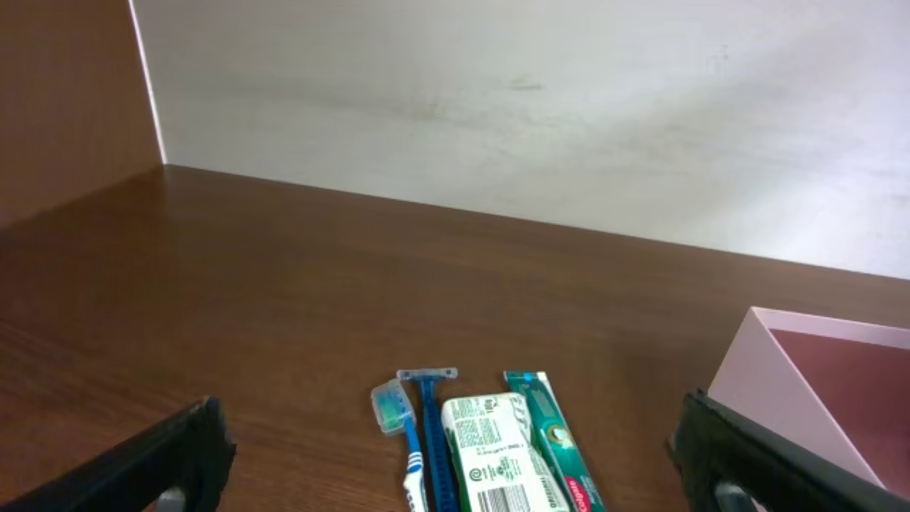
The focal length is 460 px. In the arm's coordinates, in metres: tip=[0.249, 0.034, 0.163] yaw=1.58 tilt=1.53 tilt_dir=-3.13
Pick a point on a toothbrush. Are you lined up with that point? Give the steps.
Toothbrush: pixel (393, 410)
Spot straight below the gripper: below the picture
Offset right in the picture: about -0.026 m
Offset up in the picture: about 0.156 m
Picture right, in the arm's axes = (cos(yaw), sin(yaw)) = (cos(1.58), sin(1.58)) = (-0.009, 1.000)
Picture up, in the arm's axes = (-sin(yaw), cos(yaw)) = (-1.000, -0.009)
Move = offset right * picture right + offset up * picture up = -0.026 * (-0.009, 1.000) + 0.156 * (-1.000, -0.009) = (-0.156, -0.027) m
Target = tip + move = (0.249, 0.034) + (-0.156, -0.027) = (0.093, 0.007) m
Length of the move = sqrt((-0.156)^2 + (-0.027)^2) = 0.158 m
Lined up (within 0.02 m)? 0.158 >= 0.02, so no
